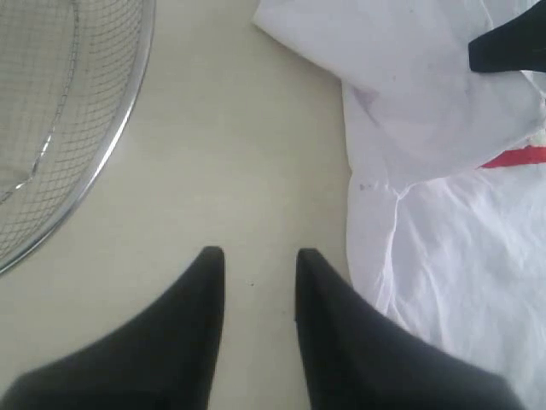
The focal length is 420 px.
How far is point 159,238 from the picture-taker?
255 mm

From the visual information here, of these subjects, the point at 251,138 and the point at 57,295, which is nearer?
the point at 57,295

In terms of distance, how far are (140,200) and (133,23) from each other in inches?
4.54

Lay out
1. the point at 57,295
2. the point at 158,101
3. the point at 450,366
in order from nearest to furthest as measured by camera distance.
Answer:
the point at 450,366, the point at 57,295, the point at 158,101

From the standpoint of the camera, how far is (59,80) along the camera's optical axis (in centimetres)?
27.0

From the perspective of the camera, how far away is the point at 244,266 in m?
0.264

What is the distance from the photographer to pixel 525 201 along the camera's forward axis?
33.9 centimetres

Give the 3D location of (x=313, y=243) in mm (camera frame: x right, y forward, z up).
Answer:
(28, 281, -39)

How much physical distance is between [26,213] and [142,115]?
0.298ft

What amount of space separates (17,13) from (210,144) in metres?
0.151

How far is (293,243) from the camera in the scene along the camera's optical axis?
0.277 metres

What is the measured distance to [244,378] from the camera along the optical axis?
243 millimetres

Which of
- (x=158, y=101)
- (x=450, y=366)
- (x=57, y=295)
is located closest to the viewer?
(x=450, y=366)

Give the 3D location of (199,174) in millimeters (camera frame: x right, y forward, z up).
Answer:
(-47, 276, 7)

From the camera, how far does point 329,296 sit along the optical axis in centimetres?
8.7

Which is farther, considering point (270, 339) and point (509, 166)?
point (509, 166)

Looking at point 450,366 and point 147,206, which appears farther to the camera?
point 147,206

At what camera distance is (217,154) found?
0.284 metres

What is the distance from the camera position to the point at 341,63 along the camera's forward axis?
314 millimetres

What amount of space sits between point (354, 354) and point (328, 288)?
0.027 meters

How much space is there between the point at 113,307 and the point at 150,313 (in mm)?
176

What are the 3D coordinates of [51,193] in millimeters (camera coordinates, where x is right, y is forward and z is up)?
(-127, 245, -5)

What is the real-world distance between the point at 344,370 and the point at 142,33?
0.209m
